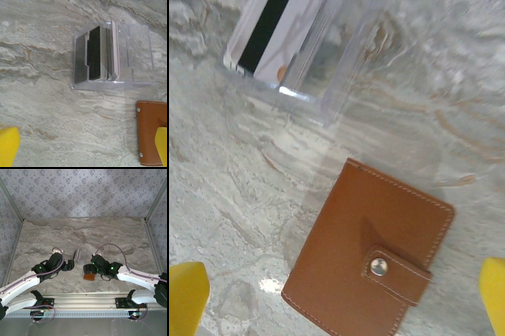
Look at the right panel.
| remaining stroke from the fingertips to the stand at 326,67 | 16.1 centimetres |
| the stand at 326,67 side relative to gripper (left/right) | left |
